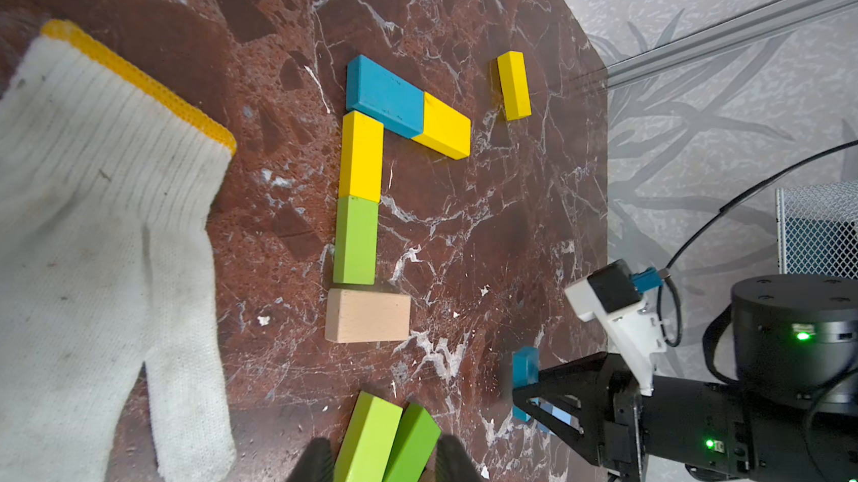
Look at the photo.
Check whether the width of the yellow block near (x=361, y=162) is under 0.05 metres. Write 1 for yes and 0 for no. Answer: 1
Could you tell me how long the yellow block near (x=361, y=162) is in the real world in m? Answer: 0.050 metres
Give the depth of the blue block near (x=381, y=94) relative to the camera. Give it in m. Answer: 0.222 metres
